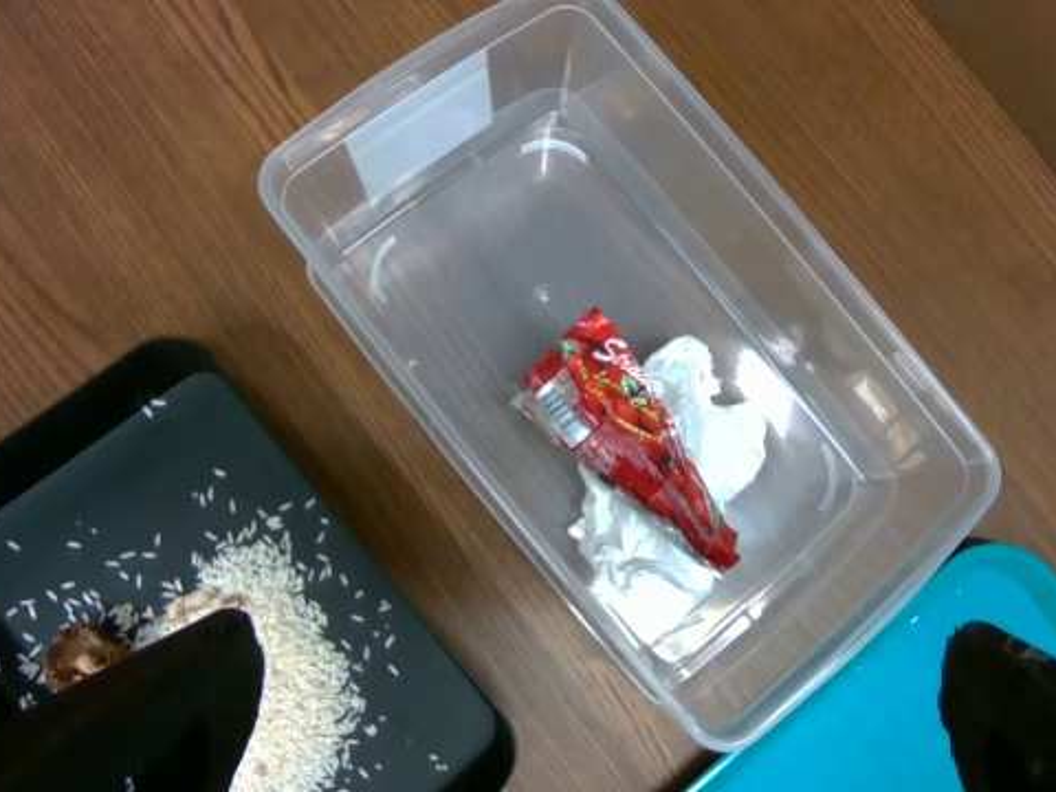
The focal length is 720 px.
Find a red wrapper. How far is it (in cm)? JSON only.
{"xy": [590, 403], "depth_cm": 34.0}
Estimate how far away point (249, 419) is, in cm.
37.3
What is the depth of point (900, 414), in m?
0.359
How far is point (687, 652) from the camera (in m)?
0.388
